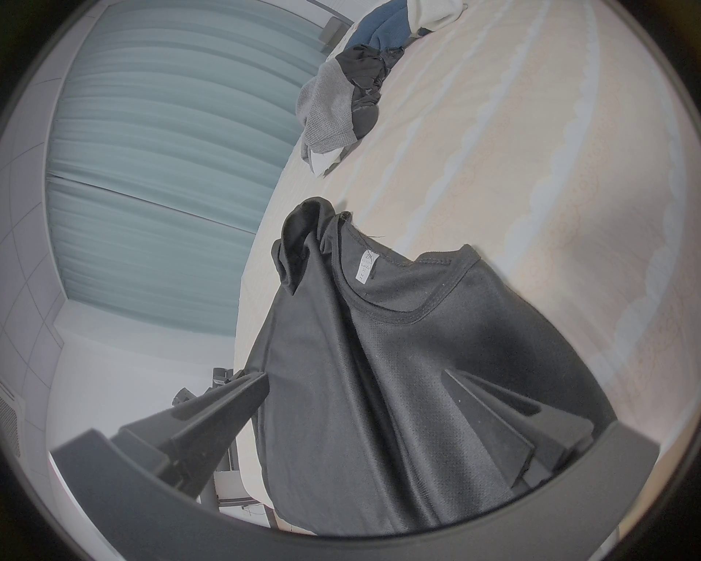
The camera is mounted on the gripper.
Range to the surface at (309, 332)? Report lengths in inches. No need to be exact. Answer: I'd say 10 inches.
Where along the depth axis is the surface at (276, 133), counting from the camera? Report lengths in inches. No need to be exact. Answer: The depth is 43 inches.
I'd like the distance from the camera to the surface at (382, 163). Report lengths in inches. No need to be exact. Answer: Roughly 8 inches from the viewpoint.
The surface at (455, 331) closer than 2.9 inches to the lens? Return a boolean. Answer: False
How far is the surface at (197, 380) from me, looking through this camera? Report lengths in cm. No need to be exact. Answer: About 181 centimetres from the camera.
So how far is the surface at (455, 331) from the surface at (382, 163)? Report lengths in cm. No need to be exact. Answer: ~20 centimetres
